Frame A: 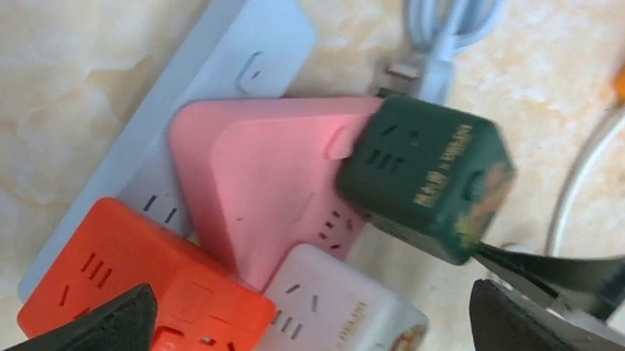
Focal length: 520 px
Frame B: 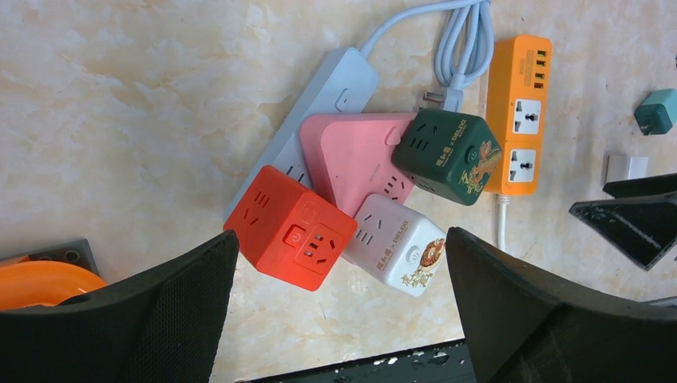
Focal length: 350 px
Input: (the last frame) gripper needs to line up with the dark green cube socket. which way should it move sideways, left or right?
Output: right
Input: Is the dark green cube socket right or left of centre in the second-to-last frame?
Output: right
